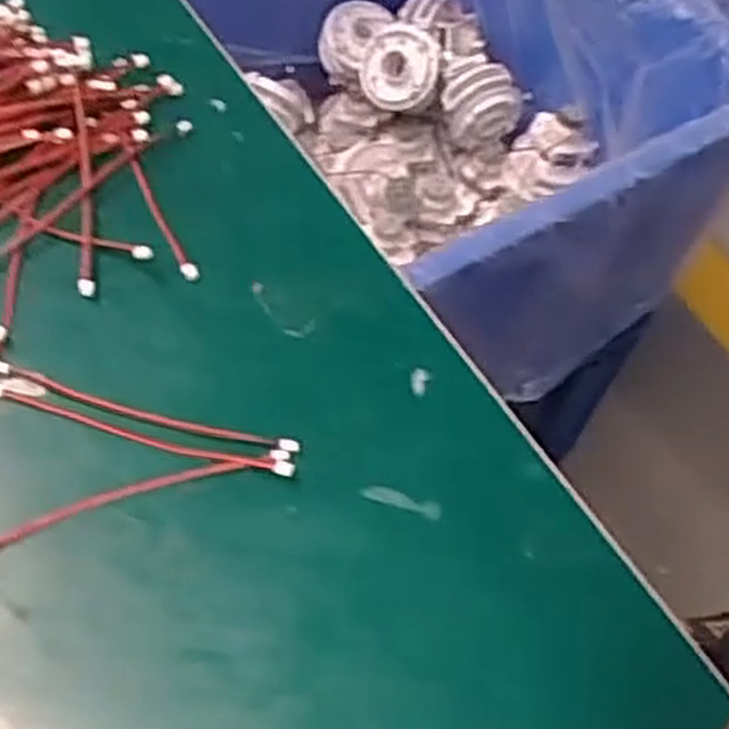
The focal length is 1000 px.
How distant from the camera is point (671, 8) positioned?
71.9 cm

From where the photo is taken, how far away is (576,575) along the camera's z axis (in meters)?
0.322

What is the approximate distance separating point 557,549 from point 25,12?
0.304m

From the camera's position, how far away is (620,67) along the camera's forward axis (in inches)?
30.55

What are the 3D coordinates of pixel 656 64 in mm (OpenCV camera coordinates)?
(216, -222, 751)

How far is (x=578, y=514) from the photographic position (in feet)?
1.094

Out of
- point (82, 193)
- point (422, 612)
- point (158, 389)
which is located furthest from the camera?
point (82, 193)

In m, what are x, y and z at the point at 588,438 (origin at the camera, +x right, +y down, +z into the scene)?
(0.239, 0.079, 1.062)

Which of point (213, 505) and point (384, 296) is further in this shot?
point (384, 296)

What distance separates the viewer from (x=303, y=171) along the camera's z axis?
1.309 feet

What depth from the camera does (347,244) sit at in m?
0.381

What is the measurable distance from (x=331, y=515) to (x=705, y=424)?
32.77 inches

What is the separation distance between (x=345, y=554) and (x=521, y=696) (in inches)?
2.75

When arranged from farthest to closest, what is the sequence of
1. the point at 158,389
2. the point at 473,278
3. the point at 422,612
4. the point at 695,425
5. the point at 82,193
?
the point at 695,425 > the point at 473,278 > the point at 82,193 > the point at 158,389 > the point at 422,612

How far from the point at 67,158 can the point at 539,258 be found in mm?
326

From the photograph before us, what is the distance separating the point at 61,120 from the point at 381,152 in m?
0.510

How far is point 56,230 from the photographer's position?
0.375 meters

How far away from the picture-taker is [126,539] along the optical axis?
1.040 feet

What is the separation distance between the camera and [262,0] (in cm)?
87.2

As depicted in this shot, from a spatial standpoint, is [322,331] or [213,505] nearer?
[213,505]

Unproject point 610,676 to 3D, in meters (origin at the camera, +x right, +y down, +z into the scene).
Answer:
(0.075, 0.096, 0.304)

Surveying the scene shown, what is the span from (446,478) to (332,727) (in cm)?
9.0

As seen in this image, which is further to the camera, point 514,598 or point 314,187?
point 314,187
